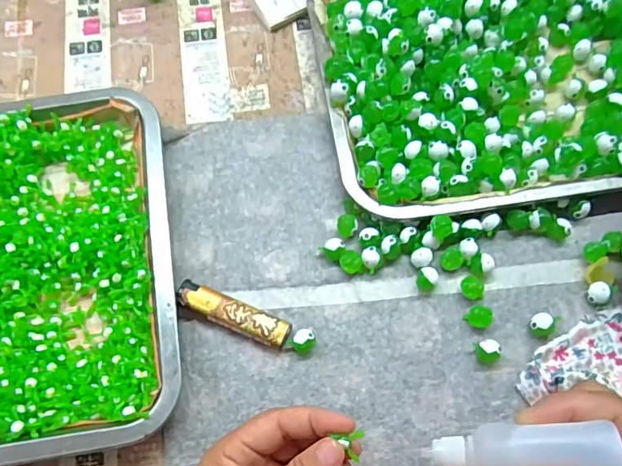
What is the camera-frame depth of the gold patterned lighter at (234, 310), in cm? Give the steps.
Edges: (177, 290), (288, 338)
Actual size across the line of sight ≈ 8.2 cm
Apparent size = √((288 − 177)² + (338 − 290)²) = 121 px
Focal length ≈ 490 px
Distance = focal length × actual size ÷ apparent size = 490 × 8.2 ÷ 121 = 33.2 cm
